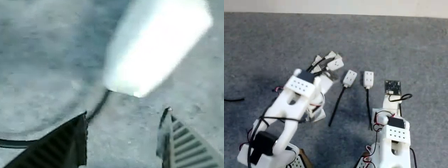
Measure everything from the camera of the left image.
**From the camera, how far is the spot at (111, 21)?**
189 mm

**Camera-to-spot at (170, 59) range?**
175 mm

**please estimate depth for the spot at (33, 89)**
208 mm

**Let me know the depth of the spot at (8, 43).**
191 mm

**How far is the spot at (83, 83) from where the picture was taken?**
209 mm

